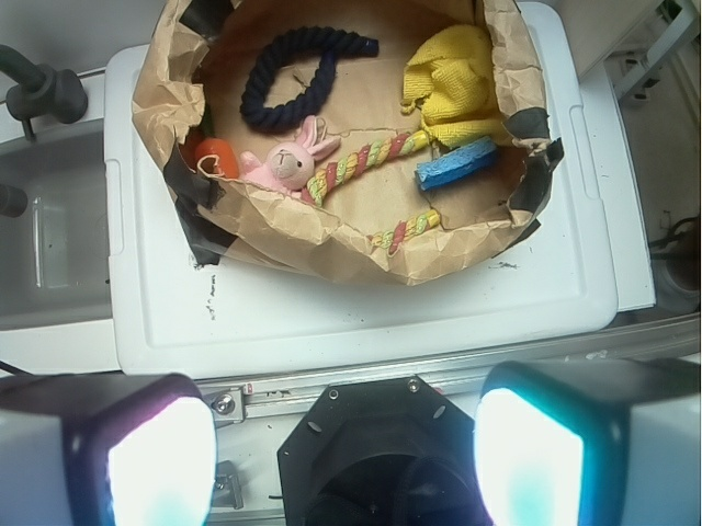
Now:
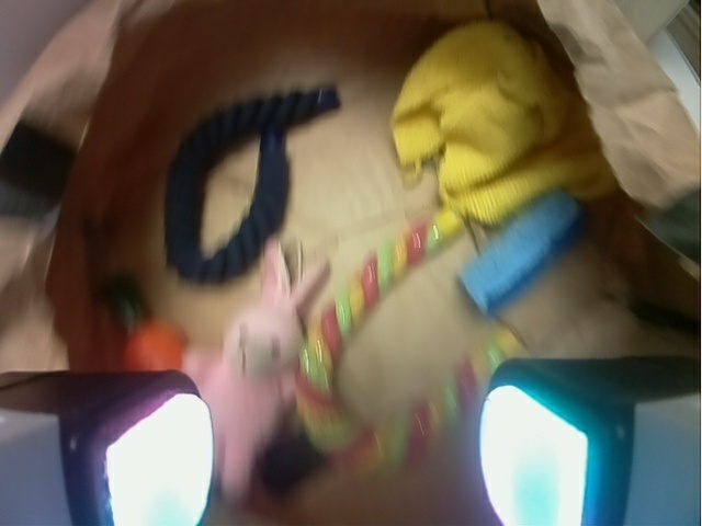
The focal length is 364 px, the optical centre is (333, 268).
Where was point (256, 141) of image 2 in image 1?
[318, 58]
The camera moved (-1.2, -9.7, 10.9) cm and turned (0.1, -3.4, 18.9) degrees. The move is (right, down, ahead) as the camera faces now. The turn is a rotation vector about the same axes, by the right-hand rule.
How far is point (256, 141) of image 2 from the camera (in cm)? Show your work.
Same point in image 1: (318, 58)
Lens distortion: small
Corrected for the turn = (318, 58) rotated by (-0.1, 3.4, -18.9) degrees = (273, 73)
Disparity in y = 73 − 141 = -68 px
Pixels from centre = 73 − 268 = -195 px
Depth = (focal length × move down − pixels from centre × move ahead) / disparity = (364 × (-9.7) − (-195) × 10.9) / (-68) = (-3530.8 − (-2125.5)) / (-68) = -1405.3 / (-68) = 20.7 cm
